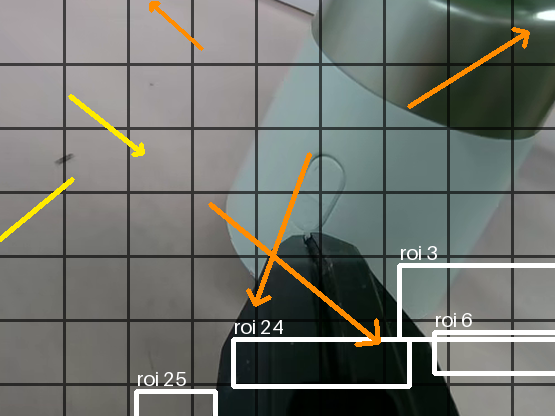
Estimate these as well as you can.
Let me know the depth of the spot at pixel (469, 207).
4.1 in
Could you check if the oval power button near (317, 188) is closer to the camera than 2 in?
nope
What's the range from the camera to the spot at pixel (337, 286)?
2.7 in
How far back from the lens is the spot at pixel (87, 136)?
6.6 in
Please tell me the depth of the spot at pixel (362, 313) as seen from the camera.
2.6 in
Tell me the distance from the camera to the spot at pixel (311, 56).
4.1 in
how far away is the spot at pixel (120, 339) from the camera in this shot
4.2 in
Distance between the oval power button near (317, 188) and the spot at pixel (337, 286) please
1.5 in
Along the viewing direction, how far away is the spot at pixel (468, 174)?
3.9 in
